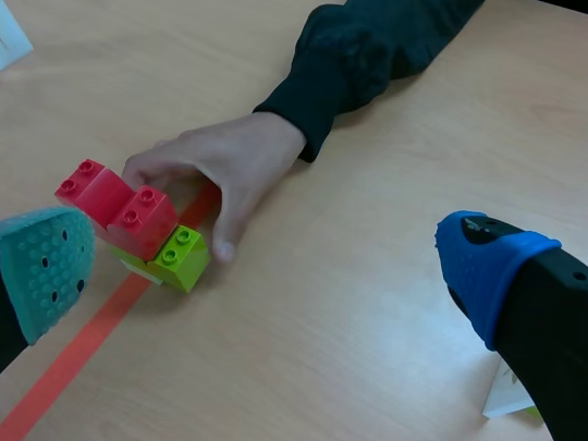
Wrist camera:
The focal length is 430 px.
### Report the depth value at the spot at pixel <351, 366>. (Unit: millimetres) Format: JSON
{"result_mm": 305}

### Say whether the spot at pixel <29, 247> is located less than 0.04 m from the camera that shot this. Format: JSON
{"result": false}

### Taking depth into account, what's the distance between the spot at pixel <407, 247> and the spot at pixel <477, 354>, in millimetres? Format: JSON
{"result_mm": 96}

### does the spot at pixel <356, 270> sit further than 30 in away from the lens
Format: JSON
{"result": false}

